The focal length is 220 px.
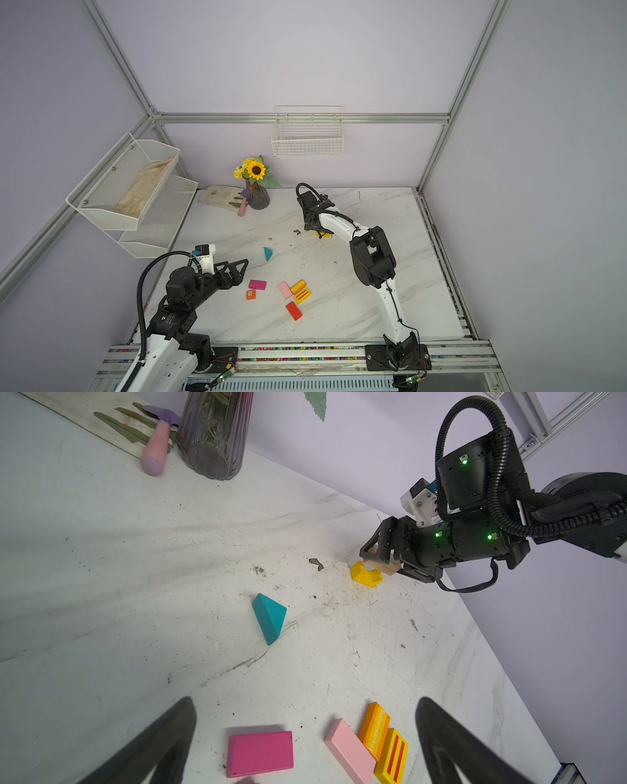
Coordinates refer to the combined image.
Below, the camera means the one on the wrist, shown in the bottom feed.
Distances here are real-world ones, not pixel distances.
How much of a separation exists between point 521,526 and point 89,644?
418 mm

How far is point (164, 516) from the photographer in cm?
29.4

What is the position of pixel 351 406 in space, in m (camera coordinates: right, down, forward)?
(0.095, -0.371, 0.490)

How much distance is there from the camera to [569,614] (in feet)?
1.84

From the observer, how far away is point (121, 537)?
9.92 inches

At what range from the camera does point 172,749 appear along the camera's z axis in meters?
0.08

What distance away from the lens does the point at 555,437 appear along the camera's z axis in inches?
24.35

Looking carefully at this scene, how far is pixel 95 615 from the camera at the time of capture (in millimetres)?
204

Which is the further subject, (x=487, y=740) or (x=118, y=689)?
(x=487, y=740)

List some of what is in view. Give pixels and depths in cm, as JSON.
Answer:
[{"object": "teal triangle", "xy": [269, 618], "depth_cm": 26.6}, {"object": "magenta block", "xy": [260, 753], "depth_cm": 20.5}]

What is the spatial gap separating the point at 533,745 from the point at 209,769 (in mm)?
682

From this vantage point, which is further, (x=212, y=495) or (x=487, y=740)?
(x=487, y=740)

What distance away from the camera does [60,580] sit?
0.20 meters

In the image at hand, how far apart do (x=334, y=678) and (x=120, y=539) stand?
0.30m

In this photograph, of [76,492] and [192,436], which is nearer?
[76,492]

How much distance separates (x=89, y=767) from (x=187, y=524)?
0.824 feet

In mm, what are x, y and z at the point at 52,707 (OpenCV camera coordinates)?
(-190, 85, 164)

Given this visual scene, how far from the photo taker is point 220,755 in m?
0.20
